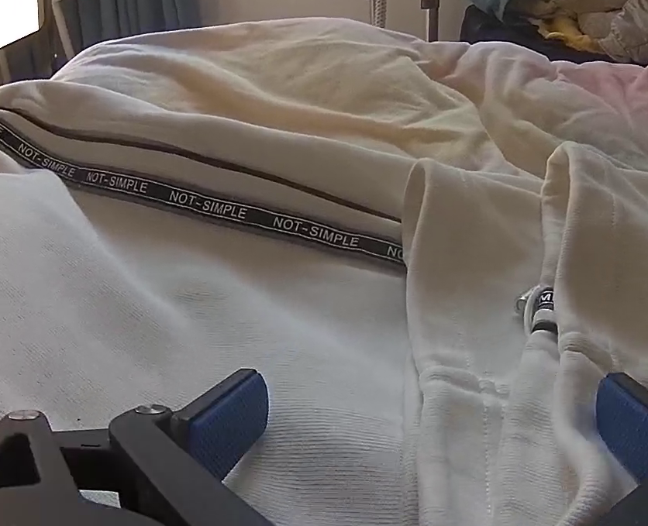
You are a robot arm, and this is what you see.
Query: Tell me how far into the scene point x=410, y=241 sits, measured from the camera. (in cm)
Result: 24
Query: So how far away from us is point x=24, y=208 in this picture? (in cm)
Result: 20
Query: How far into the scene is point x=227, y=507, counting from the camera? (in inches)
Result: 3
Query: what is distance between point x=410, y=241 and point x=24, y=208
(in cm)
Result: 16
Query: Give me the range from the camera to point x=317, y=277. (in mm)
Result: 240
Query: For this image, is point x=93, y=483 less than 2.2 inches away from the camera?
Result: No
